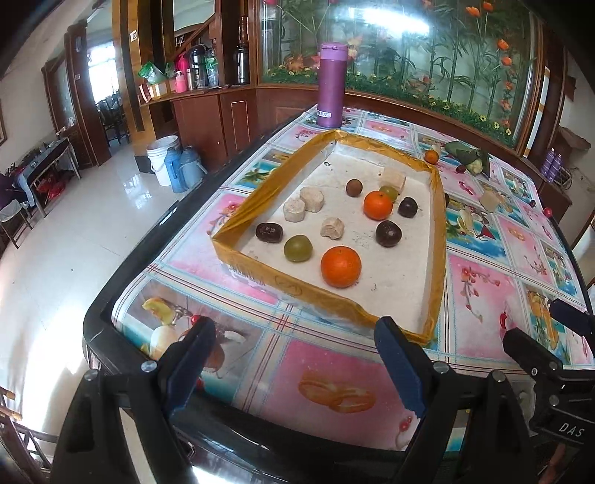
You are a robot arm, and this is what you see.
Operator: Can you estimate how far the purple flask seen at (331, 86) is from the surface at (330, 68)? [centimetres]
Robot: approximately 4.4 cm
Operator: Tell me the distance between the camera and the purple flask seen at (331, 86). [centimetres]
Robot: approximately 40.1 cm
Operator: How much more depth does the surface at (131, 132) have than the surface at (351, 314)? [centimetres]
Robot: approximately 140.7 cm
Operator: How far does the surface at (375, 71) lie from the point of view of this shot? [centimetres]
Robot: approximately 95.1 cm
